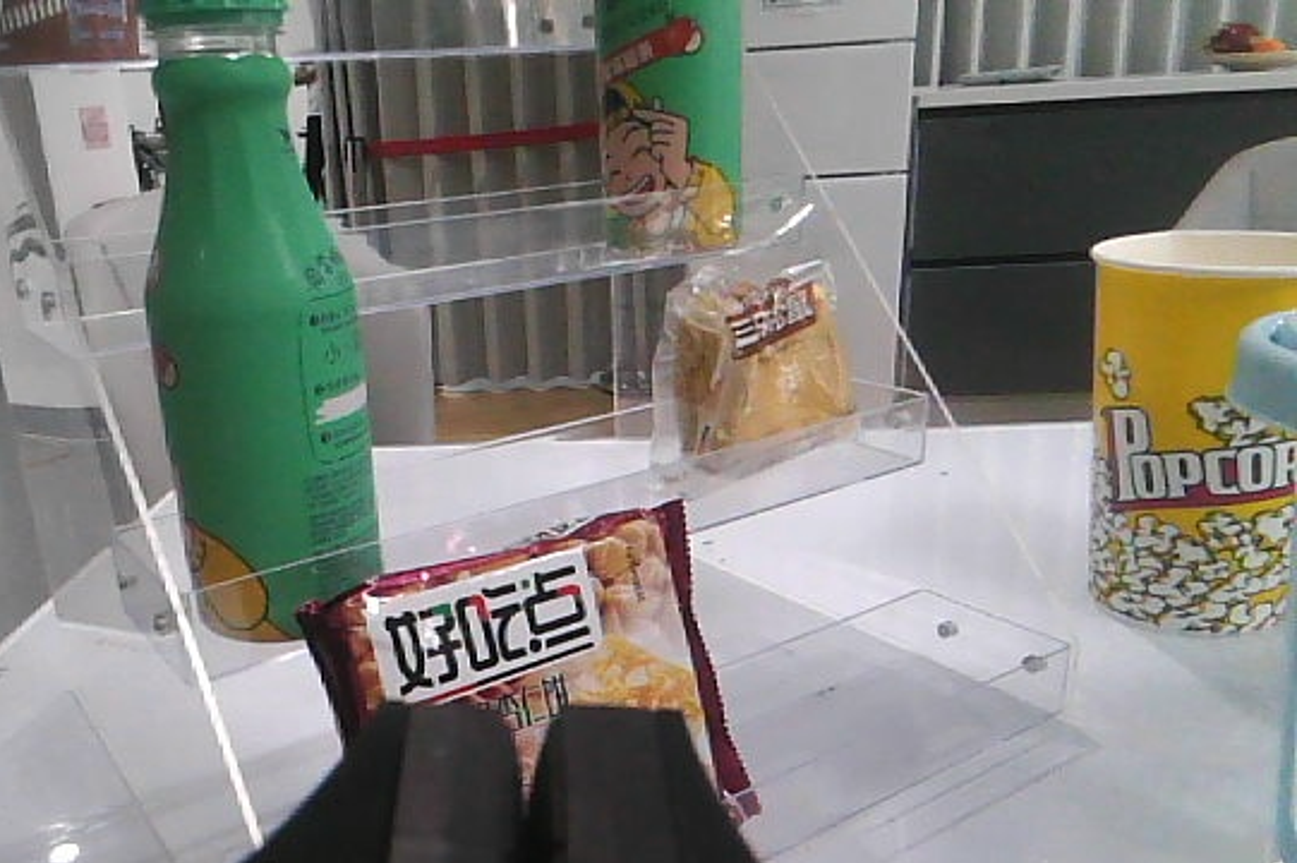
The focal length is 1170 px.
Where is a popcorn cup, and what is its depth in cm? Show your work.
Pixel: (1190, 432)
Edge pixels: (1191, 631), (1195, 231)
Size in the image = sqrt((1195 - 1191)^2 + (631 - 231)^2) = 400 px
Physical size ≈ 19.8 cm
Depth = focal length * physical size / size in the image = 1170 * 19.8 / 400 = 57.9 cm
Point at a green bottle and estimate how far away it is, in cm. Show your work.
Pixel: (255, 360)
Edge pixels: (146, 329), (355, 301)
Size in the image = sqrt((355 - 146)^2 + (329 - 301)^2) = 211 px
Physical size ≈ 6.5 cm
Depth = focal length * physical size / size in the image = 1170 * 6.5 / 211 = 36.0 cm
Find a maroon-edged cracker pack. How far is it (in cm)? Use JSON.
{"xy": [531, 660], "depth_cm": 37.7}
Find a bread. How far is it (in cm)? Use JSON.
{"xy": [758, 360], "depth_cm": 48.5}
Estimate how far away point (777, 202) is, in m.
0.547
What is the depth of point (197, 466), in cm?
37.4
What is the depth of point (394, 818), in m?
0.092
